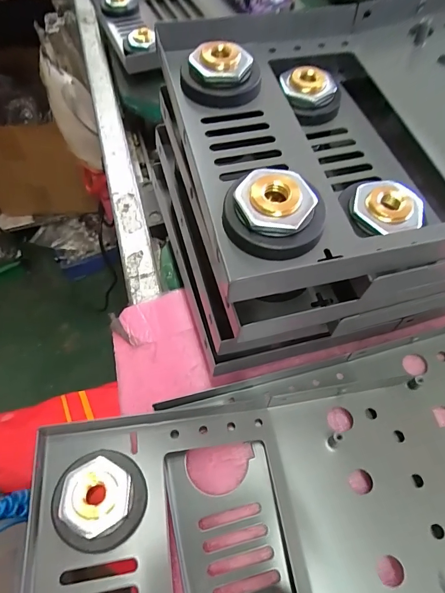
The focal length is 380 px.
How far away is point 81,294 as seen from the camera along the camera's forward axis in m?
1.155

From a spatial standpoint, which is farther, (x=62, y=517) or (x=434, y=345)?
(x=434, y=345)

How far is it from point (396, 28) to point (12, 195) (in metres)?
1.118

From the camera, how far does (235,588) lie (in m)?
0.167

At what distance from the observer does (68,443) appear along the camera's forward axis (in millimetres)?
180

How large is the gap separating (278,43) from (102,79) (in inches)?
8.89

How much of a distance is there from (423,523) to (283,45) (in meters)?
0.241

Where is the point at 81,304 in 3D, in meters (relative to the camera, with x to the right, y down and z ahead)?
(-0.423, 0.024, 1.156)

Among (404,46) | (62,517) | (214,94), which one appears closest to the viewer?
(62,517)

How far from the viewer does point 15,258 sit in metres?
1.082

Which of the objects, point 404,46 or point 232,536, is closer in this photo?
point 232,536

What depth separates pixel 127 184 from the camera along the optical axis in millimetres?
298

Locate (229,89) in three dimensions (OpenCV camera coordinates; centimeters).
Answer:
(0.3, -9.3, 17.3)

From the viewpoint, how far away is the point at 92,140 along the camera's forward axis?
53.2cm

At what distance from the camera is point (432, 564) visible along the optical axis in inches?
6.28

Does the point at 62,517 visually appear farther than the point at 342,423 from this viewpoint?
No

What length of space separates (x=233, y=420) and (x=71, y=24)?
48.1 centimetres

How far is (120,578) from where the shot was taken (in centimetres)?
18.1

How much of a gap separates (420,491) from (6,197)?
120.8 centimetres

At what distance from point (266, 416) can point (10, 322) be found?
1176 mm

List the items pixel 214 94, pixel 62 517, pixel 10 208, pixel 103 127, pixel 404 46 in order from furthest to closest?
pixel 10 208 > pixel 103 127 > pixel 404 46 > pixel 214 94 > pixel 62 517

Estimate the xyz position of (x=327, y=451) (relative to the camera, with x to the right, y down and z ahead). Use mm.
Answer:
(51, 75, 186)

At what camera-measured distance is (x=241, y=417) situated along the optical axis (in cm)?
19.5
